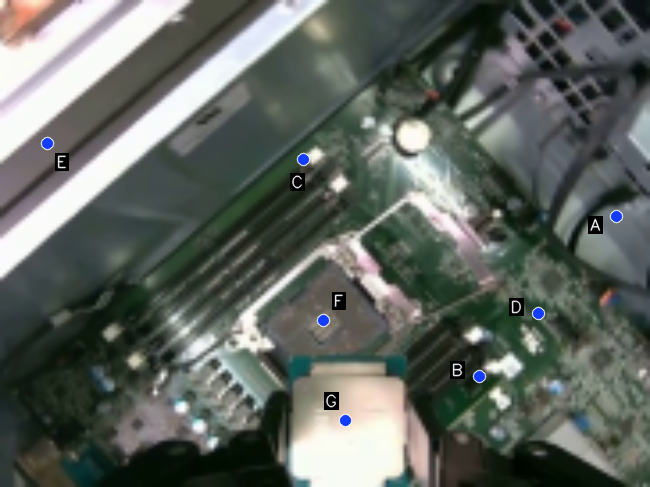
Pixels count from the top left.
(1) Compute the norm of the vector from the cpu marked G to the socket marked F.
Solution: 0.093 m.
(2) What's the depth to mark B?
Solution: 0.227 m.
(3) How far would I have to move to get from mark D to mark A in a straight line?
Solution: 0.086 m.
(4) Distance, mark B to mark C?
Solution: 0.158 m.
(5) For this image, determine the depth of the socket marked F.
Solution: 0.239 m.
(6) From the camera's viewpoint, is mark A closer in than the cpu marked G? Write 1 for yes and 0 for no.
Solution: 0
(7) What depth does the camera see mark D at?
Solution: 0.247 m.
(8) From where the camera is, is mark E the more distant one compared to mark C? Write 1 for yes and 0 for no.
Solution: 0
